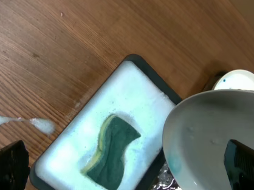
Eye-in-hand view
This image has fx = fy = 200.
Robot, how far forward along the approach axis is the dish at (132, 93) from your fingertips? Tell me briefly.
That'd be 26.8 centimeters.
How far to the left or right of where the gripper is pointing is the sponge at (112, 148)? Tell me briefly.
Something like 2.6 centimeters to the left.
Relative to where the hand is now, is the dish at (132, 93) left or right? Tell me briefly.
My answer: right.
